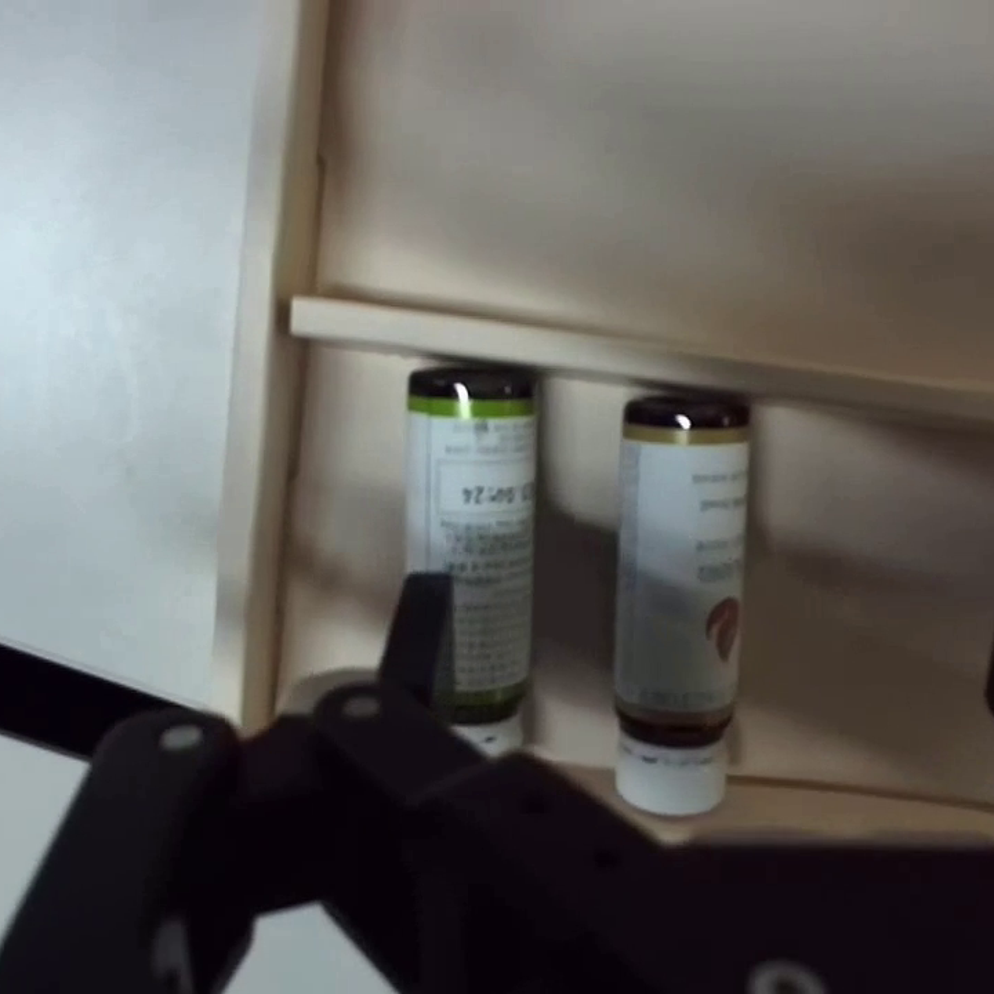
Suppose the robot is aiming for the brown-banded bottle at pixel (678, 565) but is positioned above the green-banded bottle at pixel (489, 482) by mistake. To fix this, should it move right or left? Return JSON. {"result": "right"}
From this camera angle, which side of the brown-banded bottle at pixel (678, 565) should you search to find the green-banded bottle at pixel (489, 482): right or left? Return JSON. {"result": "left"}
